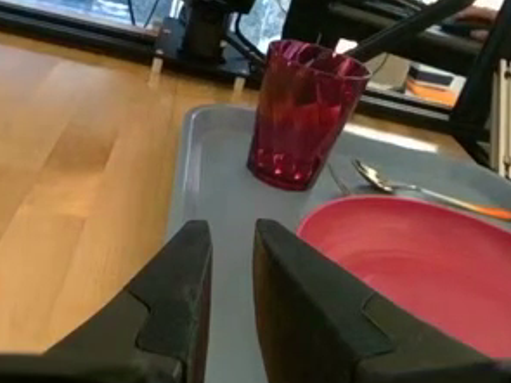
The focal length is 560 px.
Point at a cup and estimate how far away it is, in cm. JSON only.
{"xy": [316, 80], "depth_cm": 44.5}
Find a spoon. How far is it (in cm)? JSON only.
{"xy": [369, 174], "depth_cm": 54.6}
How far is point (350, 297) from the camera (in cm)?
7.2
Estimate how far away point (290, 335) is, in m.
0.077
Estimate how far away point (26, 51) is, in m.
0.651
